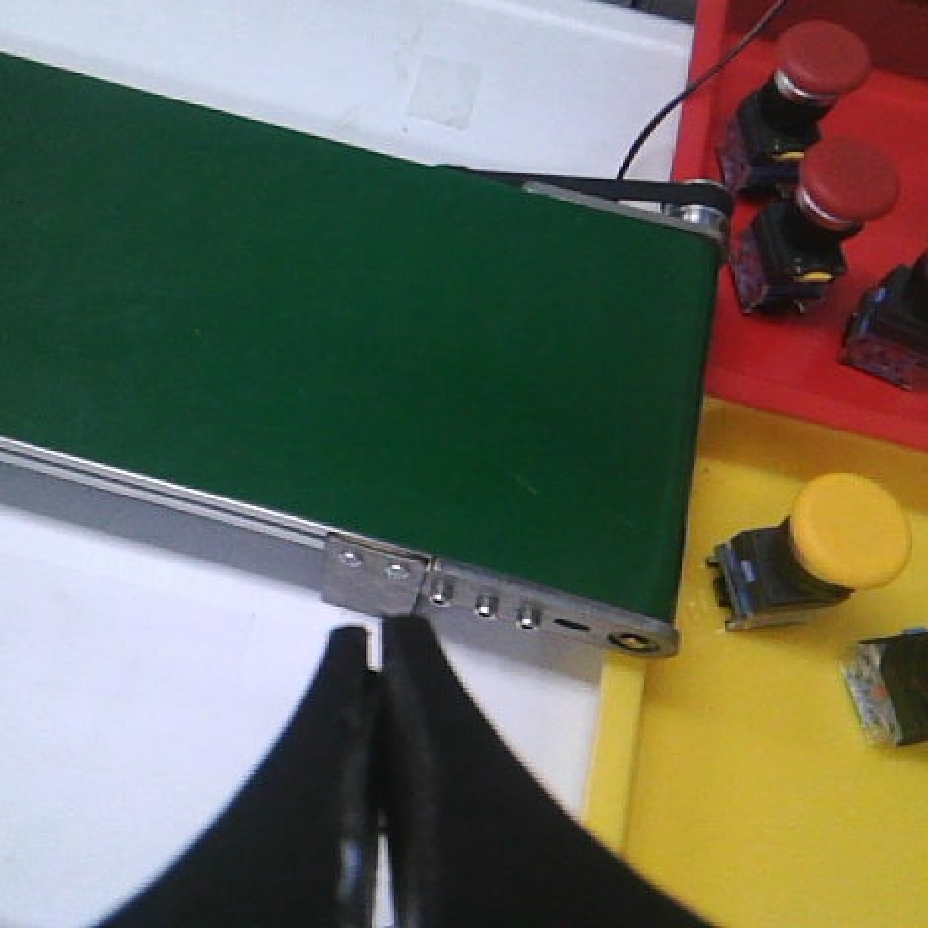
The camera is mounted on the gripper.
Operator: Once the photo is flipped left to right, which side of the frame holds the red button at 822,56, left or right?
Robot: left
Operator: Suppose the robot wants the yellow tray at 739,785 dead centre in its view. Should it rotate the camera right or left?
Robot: right
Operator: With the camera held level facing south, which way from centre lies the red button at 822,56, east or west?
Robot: west
